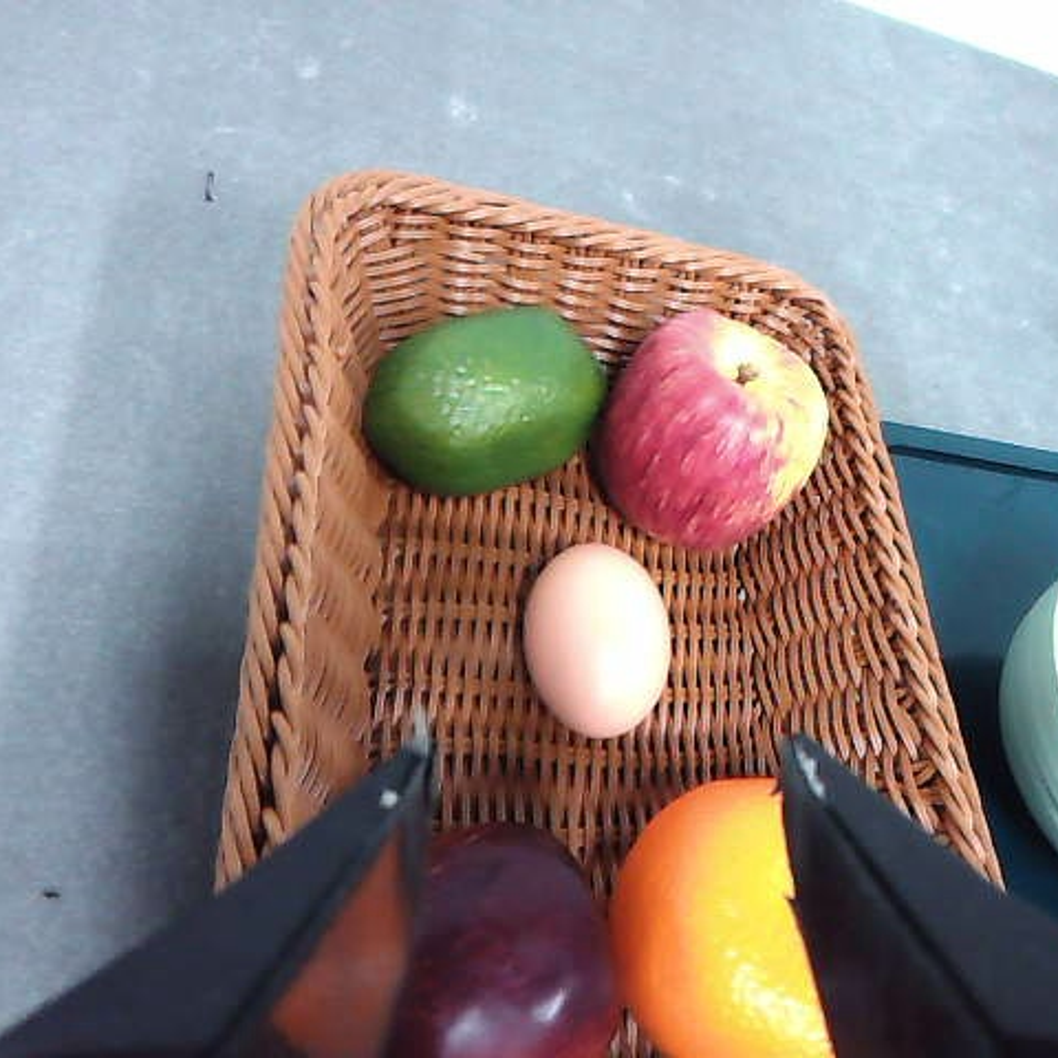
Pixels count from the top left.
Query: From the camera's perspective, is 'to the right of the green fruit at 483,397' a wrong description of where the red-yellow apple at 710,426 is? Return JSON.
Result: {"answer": "no"}
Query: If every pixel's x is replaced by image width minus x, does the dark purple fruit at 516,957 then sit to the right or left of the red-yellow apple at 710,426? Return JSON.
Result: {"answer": "right"}
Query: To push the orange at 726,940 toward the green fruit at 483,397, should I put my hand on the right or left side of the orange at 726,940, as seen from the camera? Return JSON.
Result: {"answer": "right"}
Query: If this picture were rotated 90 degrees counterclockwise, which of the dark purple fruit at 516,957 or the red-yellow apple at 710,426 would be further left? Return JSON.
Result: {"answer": "the red-yellow apple"}
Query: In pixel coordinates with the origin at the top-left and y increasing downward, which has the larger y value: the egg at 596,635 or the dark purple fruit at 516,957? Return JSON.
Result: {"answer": "the dark purple fruit"}
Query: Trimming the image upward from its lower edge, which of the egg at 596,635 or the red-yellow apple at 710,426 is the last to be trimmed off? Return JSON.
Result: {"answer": "the red-yellow apple"}
